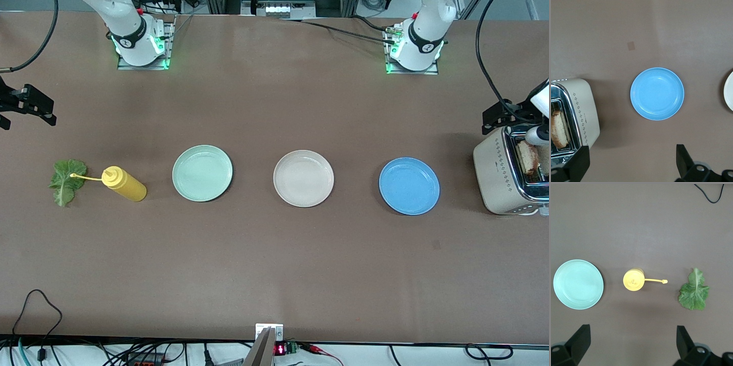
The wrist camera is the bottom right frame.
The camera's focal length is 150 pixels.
> What's the difference between how far the spot at pixel (624, 356) is and how far the yellow squeeze bottle at (633, 280) is from the camera in inches?
8.3 inches
> does the green lettuce leaf at (694, 294) sit further than 30 inches away from the lens
Nope
> Estimate the real-world distance between the spot at pixel (702, 190) and the yellow squeeze bottle at (633, 280). Answer in inches.
17.3 inches
> How far into the scene is the spot at pixel (702, 190), counting from the camera in inches?
21.5 inches
> Find out if the mint-green plate at (577, 283) is farther than 50 inches from the camera
Nope
> So how far is the green lettuce leaf at (694, 294) from the mint-green plate at (577, 283) in inches?
18.4 inches
